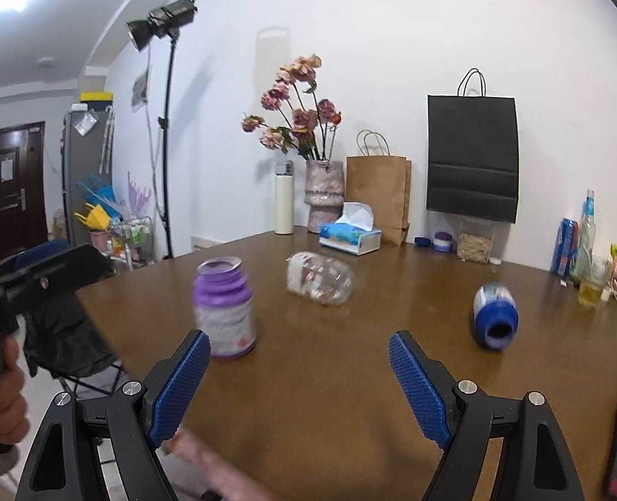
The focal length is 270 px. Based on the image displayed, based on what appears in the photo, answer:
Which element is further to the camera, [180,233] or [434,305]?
[180,233]

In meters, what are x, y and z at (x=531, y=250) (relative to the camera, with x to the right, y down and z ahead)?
(0.671, -0.006, 0.607)

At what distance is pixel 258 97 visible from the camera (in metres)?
1.022

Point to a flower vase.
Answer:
[324, 194]

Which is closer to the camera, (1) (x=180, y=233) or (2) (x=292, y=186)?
(2) (x=292, y=186)

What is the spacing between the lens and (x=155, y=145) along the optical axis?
155.4cm

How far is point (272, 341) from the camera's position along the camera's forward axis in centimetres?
30.6

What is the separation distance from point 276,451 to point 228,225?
122.2 cm

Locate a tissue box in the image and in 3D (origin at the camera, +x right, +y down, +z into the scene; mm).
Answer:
[350, 234], at (103, -39, 657)

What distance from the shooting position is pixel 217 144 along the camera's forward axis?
1219mm

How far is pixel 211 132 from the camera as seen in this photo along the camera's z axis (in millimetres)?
1222

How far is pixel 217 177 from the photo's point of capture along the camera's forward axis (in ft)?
4.152

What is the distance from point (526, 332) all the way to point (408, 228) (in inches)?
22.06

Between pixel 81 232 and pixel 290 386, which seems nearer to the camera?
pixel 290 386

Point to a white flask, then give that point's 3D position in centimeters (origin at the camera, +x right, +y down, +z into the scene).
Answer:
[284, 197], at (-7.4, -16.7, 83.3)

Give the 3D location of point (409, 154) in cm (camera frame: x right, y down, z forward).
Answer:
(31.6, -29.8, 76.4)

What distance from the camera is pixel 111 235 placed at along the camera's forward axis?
1742 mm

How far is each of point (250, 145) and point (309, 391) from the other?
1.092m

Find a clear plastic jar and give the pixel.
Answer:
(319, 282)

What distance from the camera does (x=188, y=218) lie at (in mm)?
1476

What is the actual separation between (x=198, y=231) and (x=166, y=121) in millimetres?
705
